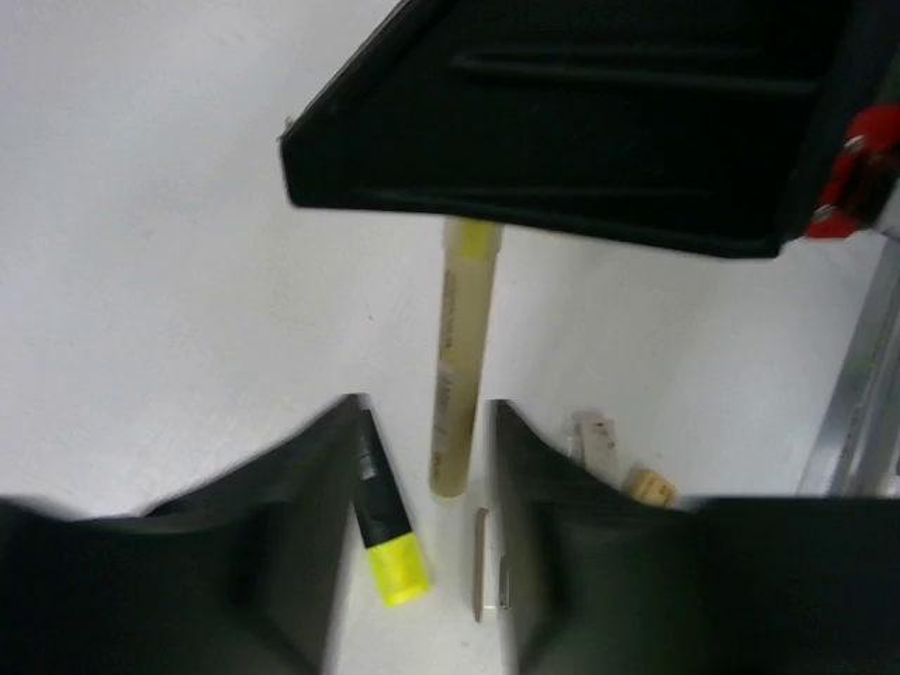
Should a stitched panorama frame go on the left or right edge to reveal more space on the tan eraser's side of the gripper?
right
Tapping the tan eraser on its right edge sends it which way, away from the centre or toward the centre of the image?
toward the centre
